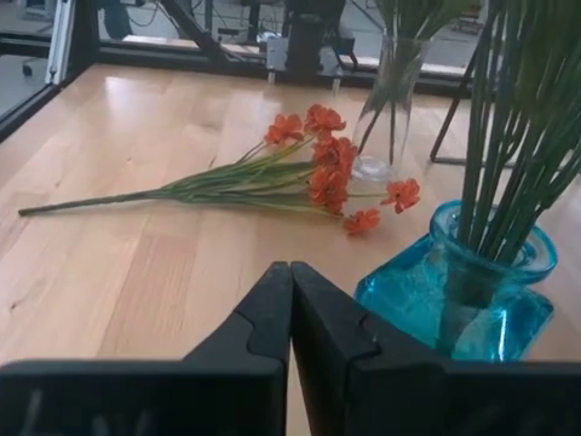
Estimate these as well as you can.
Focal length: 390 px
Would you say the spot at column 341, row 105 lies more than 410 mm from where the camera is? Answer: yes
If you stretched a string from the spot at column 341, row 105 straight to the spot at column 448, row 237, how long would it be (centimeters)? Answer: roughly 46.5 cm
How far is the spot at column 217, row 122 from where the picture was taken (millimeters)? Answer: roughly 492 mm
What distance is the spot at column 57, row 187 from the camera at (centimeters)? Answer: roughly 34.4 cm
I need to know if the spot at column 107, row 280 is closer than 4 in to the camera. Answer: no
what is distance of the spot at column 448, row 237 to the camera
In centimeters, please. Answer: roughly 15.4 cm
